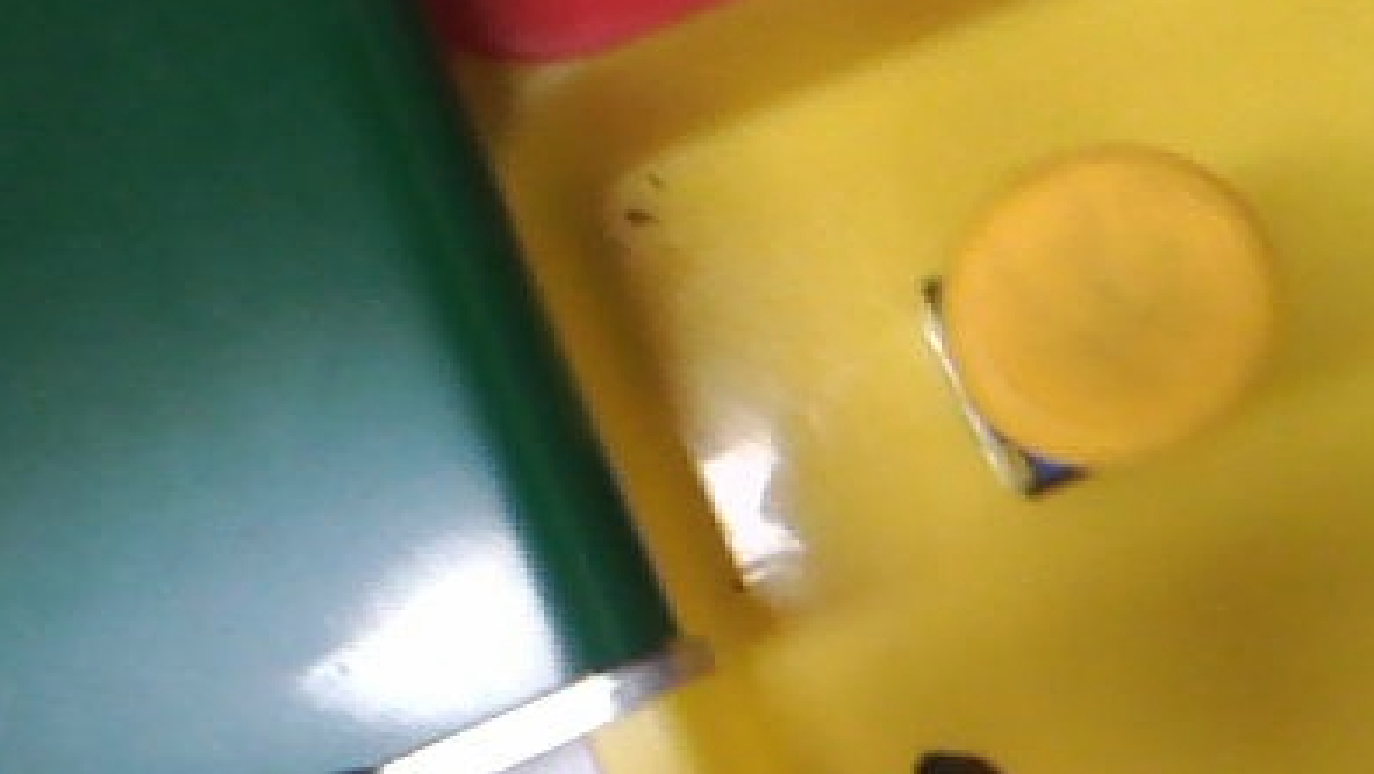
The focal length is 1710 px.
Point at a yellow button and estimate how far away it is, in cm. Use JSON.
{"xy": [1103, 298], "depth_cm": 19.8}
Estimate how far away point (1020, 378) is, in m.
0.199
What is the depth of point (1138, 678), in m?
0.267
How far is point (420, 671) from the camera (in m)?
0.211
